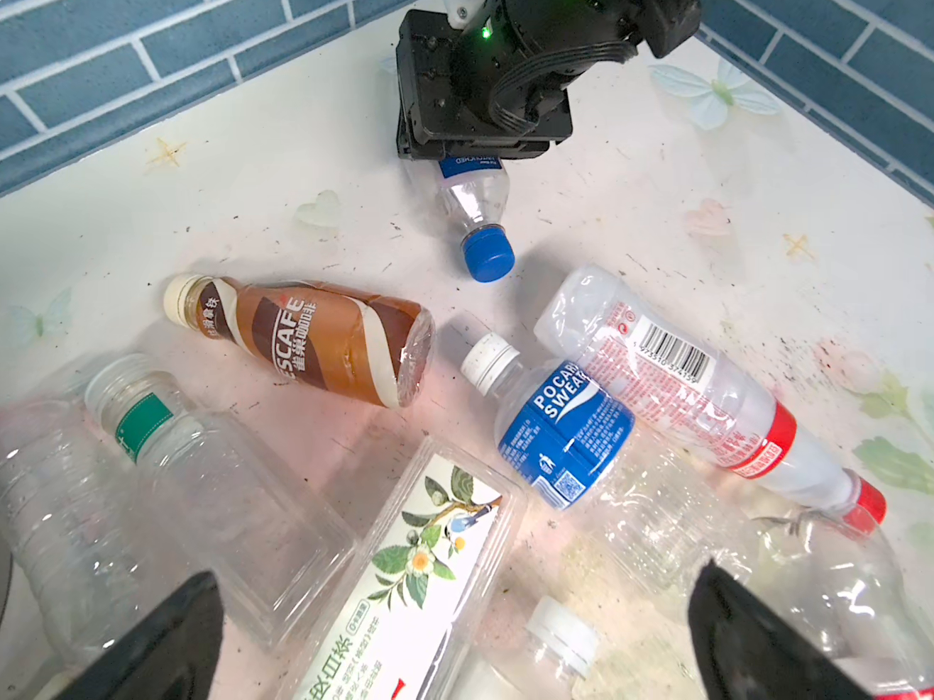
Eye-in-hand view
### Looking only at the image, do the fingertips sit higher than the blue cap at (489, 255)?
No.

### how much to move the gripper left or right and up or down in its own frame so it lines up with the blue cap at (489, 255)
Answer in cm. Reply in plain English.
Aligning the claw with the blue cap at (489, 255) in the gripper's own frame takes 2.7 cm right and 2.3 cm down.

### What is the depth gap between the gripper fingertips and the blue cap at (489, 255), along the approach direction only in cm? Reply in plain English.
Projected onto the approach axis, the distance from the fingertips to the blue cap at (489, 255) comes to 23.7 cm.

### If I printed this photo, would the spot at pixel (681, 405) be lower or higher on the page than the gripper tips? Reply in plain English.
In the photo, the spot at pixel (681, 405) appears higher than the gripper tips.

